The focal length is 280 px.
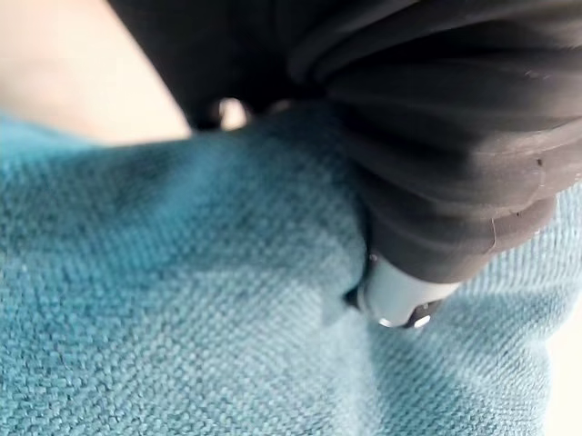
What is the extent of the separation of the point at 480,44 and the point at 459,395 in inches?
4.00

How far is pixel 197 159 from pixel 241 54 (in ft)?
0.132

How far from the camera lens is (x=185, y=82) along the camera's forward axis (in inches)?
4.29

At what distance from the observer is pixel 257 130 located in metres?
0.093

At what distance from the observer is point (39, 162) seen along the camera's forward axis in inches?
3.50

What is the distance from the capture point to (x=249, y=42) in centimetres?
9.2

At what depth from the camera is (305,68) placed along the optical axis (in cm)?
7.0

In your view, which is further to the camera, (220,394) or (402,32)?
(220,394)

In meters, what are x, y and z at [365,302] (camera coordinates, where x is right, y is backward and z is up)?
(0.021, -0.090, -0.021)

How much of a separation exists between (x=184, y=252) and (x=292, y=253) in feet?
0.117

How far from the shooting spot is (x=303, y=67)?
0.070 meters

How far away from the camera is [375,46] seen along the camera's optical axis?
0.056 meters

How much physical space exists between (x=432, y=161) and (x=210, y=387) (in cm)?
8.8

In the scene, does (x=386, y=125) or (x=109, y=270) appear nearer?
(x=386, y=125)

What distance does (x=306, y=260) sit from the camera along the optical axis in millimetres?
90

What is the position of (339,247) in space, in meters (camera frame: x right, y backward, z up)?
(0.013, -0.087, -0.004)

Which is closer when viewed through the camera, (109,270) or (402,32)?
(402,32)

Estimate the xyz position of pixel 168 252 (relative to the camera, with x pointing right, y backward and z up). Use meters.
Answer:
(-0.042, -0.094, -0.006)

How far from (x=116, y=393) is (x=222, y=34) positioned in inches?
4.43

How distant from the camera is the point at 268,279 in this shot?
3.69 inches

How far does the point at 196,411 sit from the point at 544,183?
0.349ft
